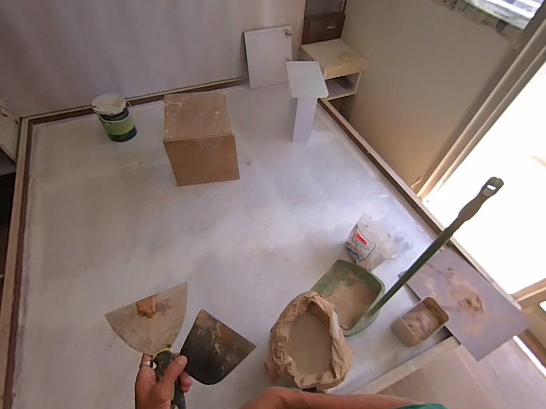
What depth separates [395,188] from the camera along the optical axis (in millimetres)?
1508

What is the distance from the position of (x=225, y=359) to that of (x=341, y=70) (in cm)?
228.7

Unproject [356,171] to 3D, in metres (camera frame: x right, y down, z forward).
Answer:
(0.484, -0.189, 1.612)

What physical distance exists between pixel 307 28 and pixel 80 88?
1.625 metres

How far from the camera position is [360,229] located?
1157mm

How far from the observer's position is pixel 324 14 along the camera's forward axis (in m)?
2.043

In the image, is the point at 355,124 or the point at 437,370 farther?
the point at 355,124

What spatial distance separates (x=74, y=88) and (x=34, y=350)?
154.4cm

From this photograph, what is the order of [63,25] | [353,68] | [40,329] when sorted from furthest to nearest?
[353,68] > [63,25] > [40,329]

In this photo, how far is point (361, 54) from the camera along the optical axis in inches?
80.89

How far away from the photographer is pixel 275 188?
1.497 meters

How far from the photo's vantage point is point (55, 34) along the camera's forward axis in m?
1.580

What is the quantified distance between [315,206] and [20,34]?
182.8cm

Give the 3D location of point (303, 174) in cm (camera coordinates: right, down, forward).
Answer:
(17.4, -17.3, 160.9)

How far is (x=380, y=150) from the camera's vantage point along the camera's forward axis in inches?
85.50

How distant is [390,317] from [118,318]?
1.051 m

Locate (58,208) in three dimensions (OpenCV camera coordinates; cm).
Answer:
(-103.8, 2.3, 133.6)

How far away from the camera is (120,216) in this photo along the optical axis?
1.346m

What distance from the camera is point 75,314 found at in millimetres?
1034

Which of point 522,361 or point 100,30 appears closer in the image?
point 522,361

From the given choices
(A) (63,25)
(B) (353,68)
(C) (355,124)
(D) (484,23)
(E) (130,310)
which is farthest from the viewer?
(C) (355,124)

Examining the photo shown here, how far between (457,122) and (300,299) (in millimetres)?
1353
